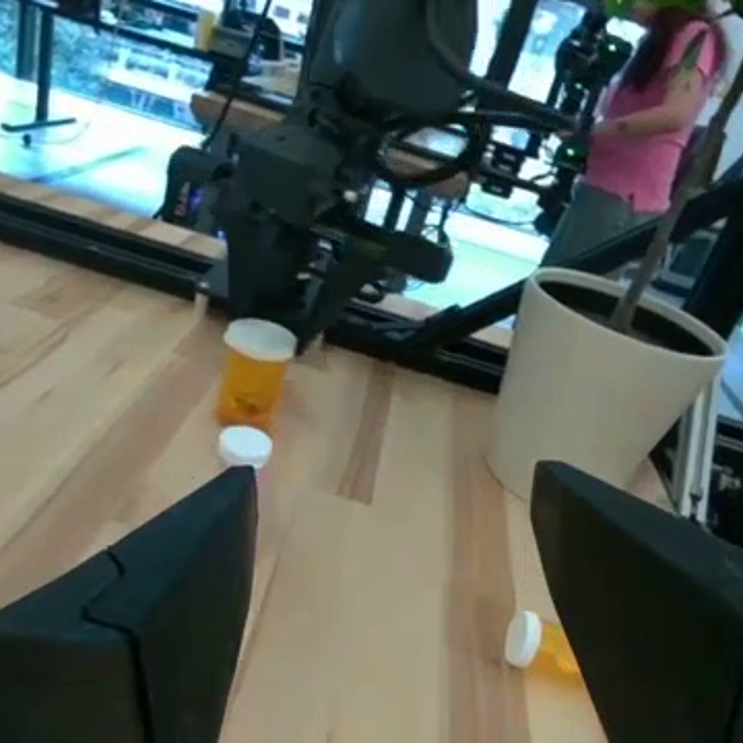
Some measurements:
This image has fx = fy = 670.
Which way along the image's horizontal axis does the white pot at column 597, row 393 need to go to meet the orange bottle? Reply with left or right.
Left.

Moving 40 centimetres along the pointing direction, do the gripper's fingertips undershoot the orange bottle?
Nope.

